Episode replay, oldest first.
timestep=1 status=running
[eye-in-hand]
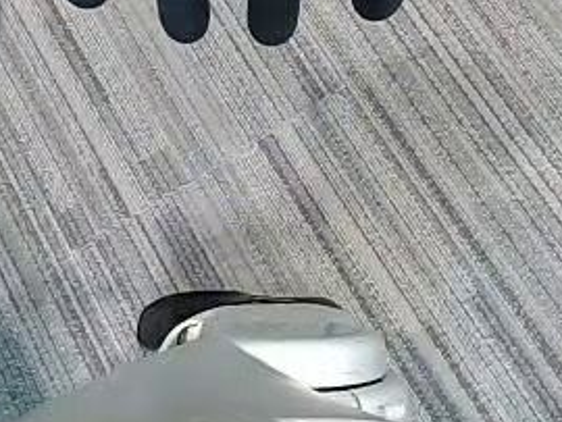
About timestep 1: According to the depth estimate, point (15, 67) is 53.8 centimetres from the camera.
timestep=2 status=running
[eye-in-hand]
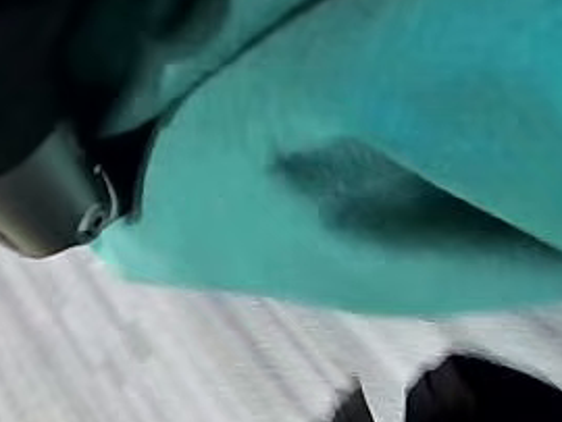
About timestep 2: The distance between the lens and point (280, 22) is 6.0 centimetres.
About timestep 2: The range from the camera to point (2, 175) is 6.3 centimetres.
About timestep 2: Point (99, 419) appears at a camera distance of 86.7 centimetres.
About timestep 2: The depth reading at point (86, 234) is 7.8 centimetres.
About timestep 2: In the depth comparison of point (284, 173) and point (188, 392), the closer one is point (284, 173).
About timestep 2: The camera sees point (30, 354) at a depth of 95.5 centimetres.
